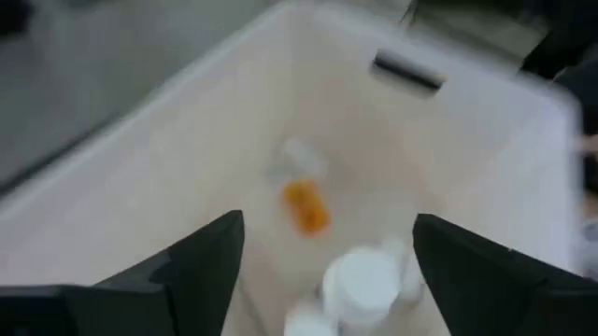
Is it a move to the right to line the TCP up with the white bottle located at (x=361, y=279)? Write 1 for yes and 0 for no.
1
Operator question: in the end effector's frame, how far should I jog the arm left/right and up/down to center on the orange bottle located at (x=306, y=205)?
Left: 0.004 meters and down: 0.122 meters.
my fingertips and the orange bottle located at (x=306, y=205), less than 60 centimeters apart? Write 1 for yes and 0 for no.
1
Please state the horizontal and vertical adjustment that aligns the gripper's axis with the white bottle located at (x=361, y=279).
Right: 0.036 meters and down: 0.105 meters.
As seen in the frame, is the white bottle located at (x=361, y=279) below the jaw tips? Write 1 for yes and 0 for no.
1.
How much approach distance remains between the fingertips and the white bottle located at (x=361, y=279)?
0.097 meters.
